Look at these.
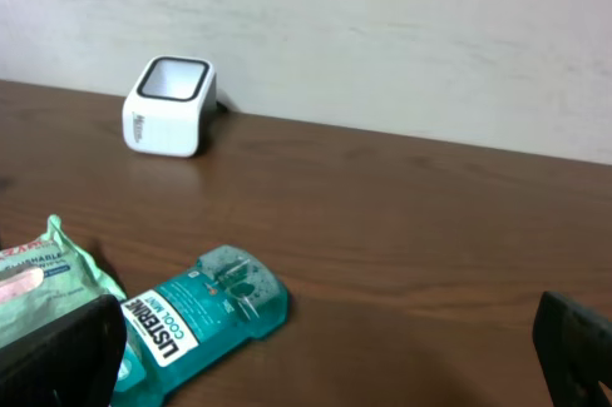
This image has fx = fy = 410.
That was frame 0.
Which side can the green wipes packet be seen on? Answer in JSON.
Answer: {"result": "left"}
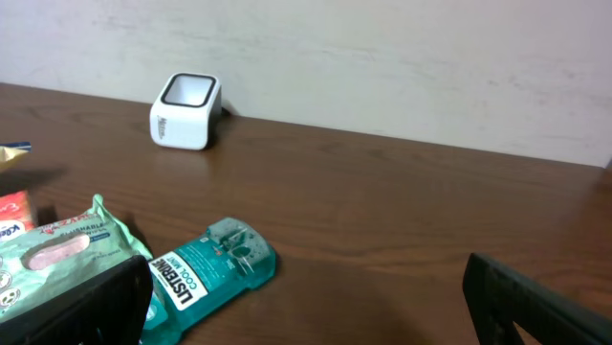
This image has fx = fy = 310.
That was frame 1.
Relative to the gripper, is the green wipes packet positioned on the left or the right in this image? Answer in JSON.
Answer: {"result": "left"}
